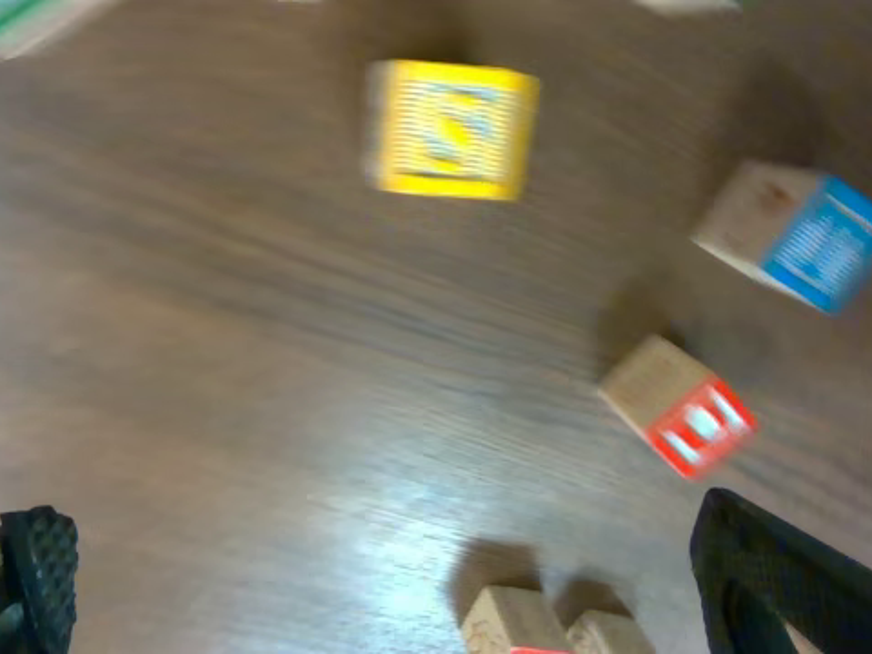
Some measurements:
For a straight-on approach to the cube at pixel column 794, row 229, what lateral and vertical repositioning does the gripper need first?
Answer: 12.3 centimetres right and 2.4 centimetres up.
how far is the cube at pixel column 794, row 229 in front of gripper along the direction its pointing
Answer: 9.1 centimetres.
